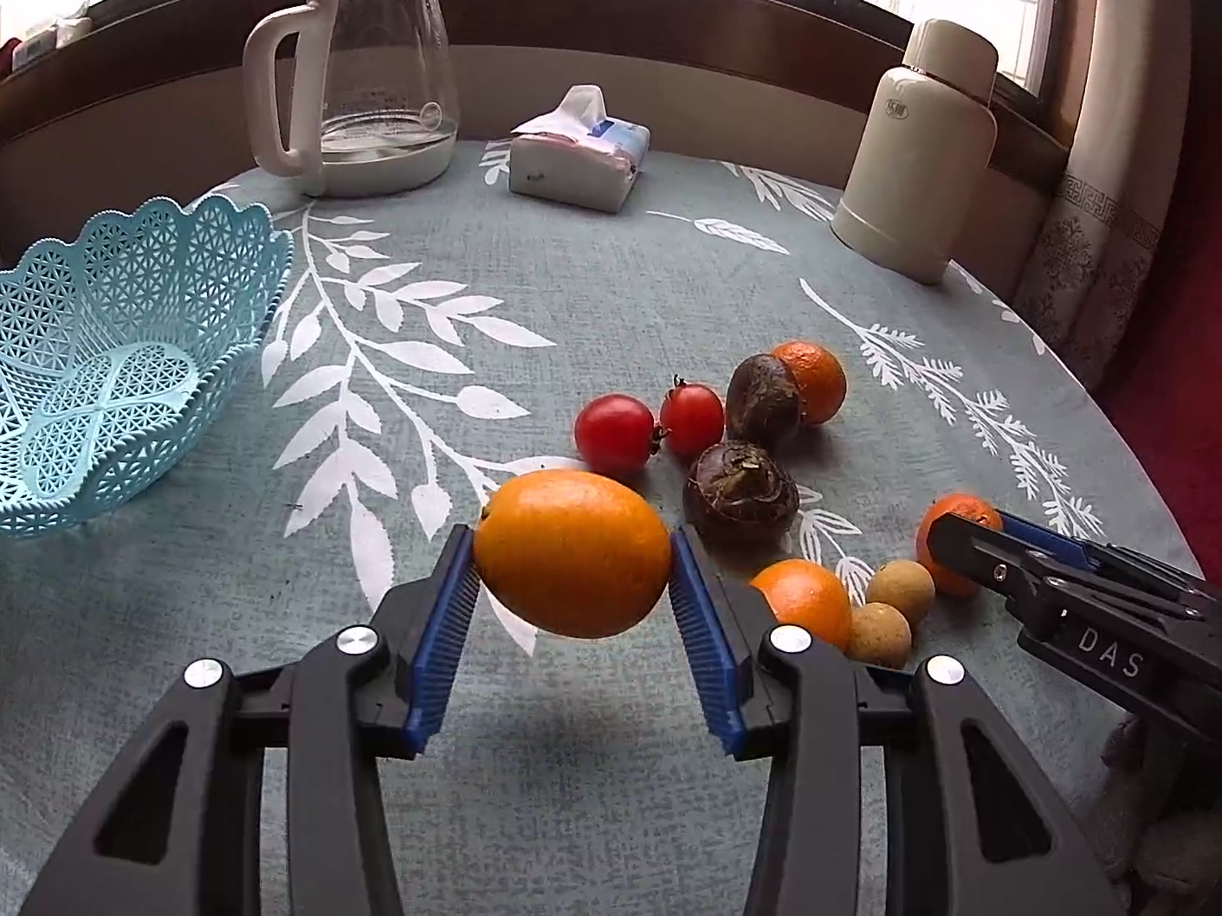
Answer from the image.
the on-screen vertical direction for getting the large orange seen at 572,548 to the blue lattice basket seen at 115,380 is up
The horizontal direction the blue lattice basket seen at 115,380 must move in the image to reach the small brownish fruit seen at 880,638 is right.
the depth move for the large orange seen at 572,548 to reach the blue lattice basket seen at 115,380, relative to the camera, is farther
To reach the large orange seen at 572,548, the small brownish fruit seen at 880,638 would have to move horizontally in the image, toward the left.
